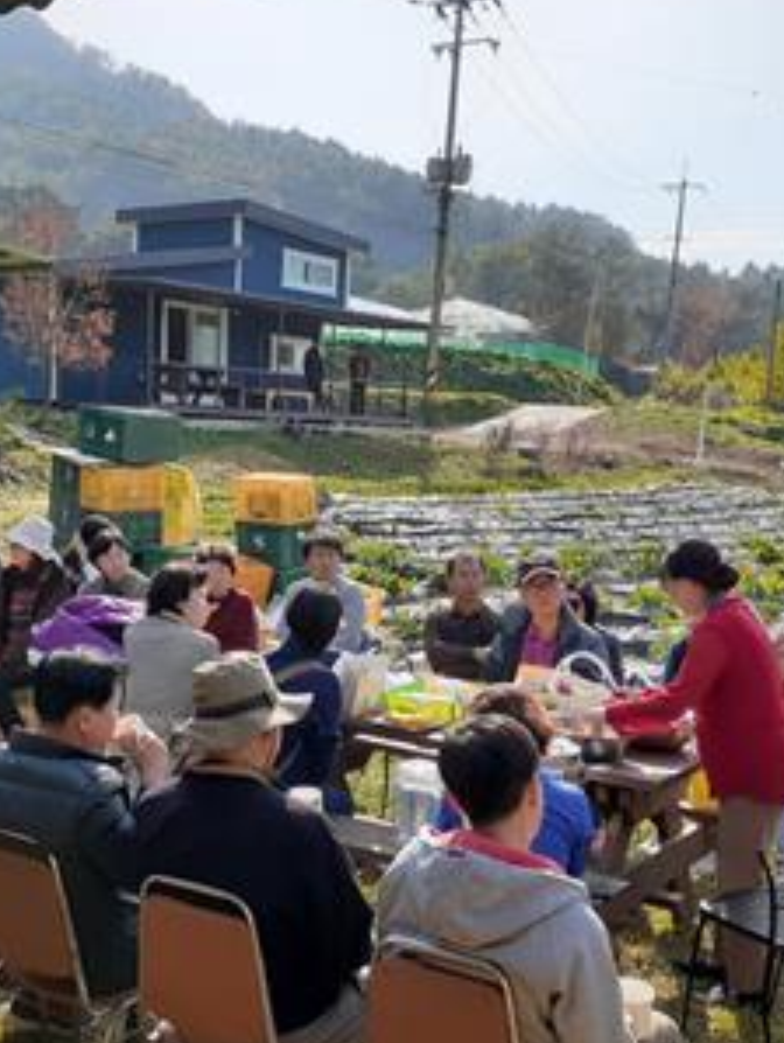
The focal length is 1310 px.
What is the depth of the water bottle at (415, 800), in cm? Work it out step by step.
Opposite edges: (404, 759), (404, 843)
Actual span ≈ 28.5 cm
Apparent span = 843 − 759 = 84 px
Depth = focal length × actual span ÷ apparent span = 1310 × 28.5 ÷ 84 = 444.5 cm
